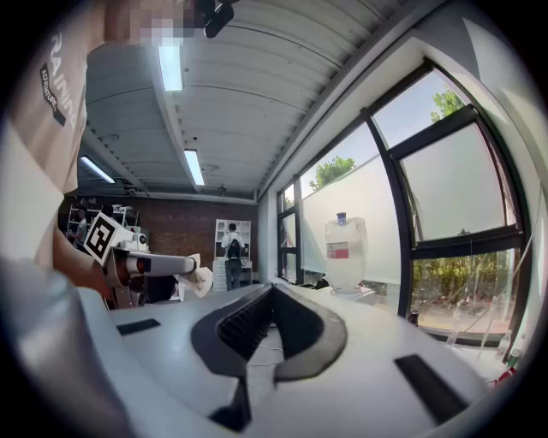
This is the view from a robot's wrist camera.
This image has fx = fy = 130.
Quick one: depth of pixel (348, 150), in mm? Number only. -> 1391
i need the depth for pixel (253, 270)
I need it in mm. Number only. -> 3715
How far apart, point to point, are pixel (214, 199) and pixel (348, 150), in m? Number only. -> 3.573
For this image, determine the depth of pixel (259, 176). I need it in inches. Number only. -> 127.3
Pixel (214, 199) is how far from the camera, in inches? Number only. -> 143.6
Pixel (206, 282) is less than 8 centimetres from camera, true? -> no
